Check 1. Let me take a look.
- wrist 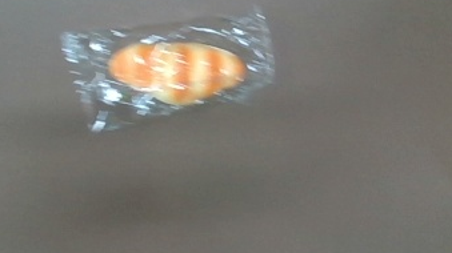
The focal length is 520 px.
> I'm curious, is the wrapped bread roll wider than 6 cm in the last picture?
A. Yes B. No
A. Yes
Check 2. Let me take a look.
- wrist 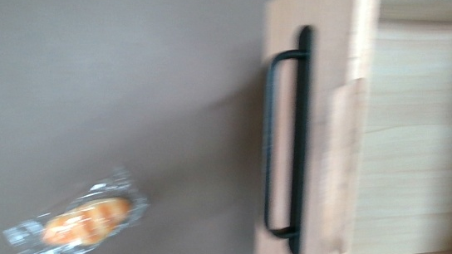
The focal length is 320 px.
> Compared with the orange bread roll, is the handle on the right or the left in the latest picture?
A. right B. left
A. right
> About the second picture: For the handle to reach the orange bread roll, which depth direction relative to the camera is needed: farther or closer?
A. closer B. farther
B. farther
